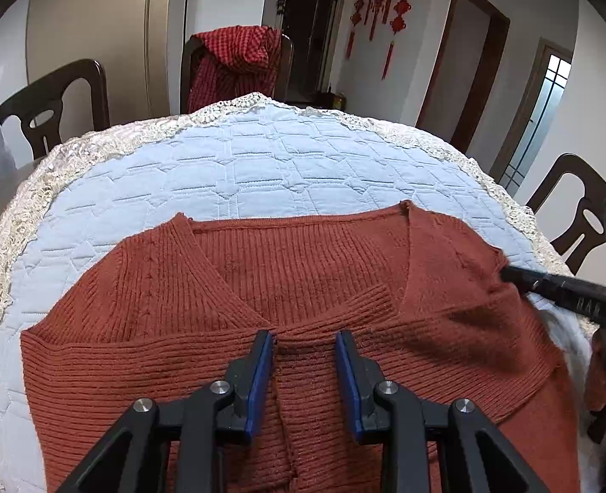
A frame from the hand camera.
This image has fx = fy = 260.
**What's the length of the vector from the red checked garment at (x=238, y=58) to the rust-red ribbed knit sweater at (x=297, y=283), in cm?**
79.6 cm

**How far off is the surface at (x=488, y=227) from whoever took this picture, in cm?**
24.8 cm

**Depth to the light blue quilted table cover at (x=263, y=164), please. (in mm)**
254 mm

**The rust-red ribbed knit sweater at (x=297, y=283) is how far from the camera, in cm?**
15.3 cm

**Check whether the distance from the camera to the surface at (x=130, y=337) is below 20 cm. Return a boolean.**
true

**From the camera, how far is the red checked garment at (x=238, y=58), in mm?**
635 mm

